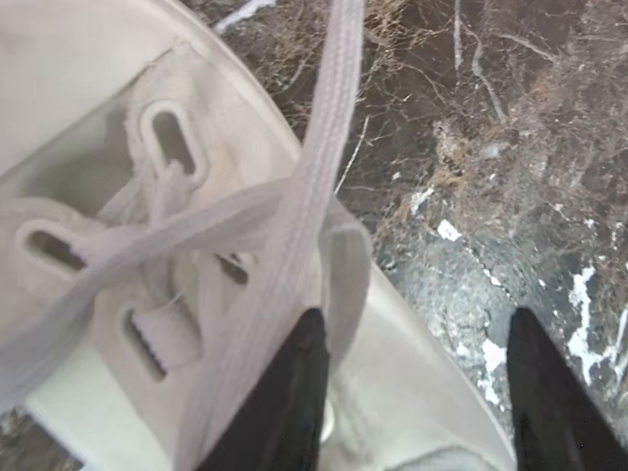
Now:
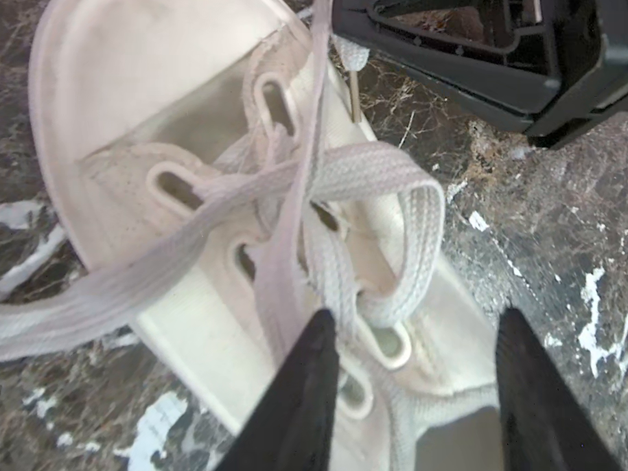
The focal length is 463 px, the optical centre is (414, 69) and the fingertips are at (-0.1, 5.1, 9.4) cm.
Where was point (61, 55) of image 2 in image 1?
out of view
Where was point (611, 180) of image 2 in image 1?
[598, 171]
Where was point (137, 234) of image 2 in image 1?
[15, 304]
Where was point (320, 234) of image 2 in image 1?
[225, 291]
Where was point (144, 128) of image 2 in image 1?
[6, 181]
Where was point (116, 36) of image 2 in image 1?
out of view
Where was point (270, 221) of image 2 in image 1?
[159, 284]
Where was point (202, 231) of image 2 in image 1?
[83, 301]
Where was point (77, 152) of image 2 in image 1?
out of view
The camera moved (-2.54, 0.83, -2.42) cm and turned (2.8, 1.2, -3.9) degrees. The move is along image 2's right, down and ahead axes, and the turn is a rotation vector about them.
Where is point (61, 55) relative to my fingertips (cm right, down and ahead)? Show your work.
Match in image 1: out of view, so can't triangulate
Estimated depth ≈ 13.0 cm
Right of the camera = (x - centre x) · depth / focal length = (61 - 414) · 13.0 / 463 = -9.9 cm
Down from the camera = (y - centre y) · depth / focal length = (55 - 69) · 13.0 / 463 = -0.4 cm
Offset = (right, down, depth) - fingertips = (-9.9, -0.4, 13.0) - (-0.1, 5.1, 9.4) = (-9.8, -5.5, 3.6) cm
If I closed now, would that point be between the fingertips? no
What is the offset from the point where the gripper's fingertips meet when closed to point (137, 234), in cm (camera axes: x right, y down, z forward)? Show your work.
Match in image 1: (15, 304)
Lens distortion: small
Corrected for the turn = (15, 304) rotated by (-2.8, -1.2, 3.9) degrees = (-29, 308)
Shift in x = -29 - 137 = -166 px
Pixels from centre = -29 - 414 = -443 px
Depth = (focal length · move right - pixels from centre · move ahead) / shift = (463 · (-2.54) - (-443) · (-2.42)) / (-166) = (-1176.02 - 1072.06) / (-166) = -2248.08 / (-166) = 13.5 cm
Right of the camera ≈ -8.0 cm
Down from the camera ≈ 4.5 cm
Offset = (right, down, depth) - fingertips = (-8.0, 4.5, 13.5) - (-0.1, 5.1, 9.4) = (-7.9, -0.6, 4.1) cm
If I closed now, would that point be between the fingertips? no
